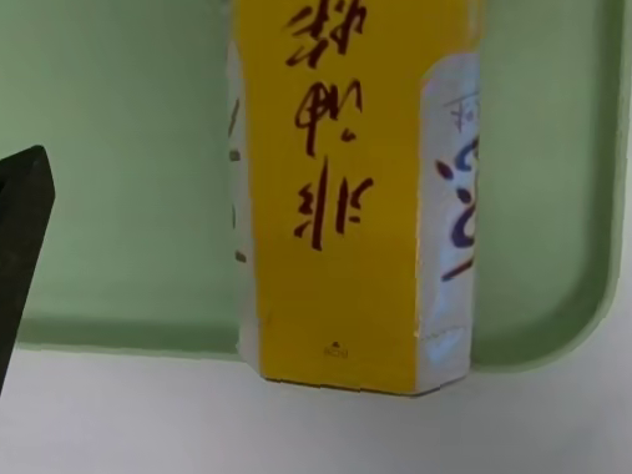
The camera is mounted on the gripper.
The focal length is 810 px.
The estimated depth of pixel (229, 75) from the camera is nineteen centimetres.
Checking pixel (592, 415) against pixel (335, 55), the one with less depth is pixel (335, 55).
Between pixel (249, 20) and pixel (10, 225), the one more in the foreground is pixel (10, 225).
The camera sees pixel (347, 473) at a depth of twenty-nine centimetres.
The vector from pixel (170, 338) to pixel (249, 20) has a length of fourteen centimetres.
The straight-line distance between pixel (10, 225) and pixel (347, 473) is twenty-one centimetres.
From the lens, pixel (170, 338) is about twenty-eight centimetres away.
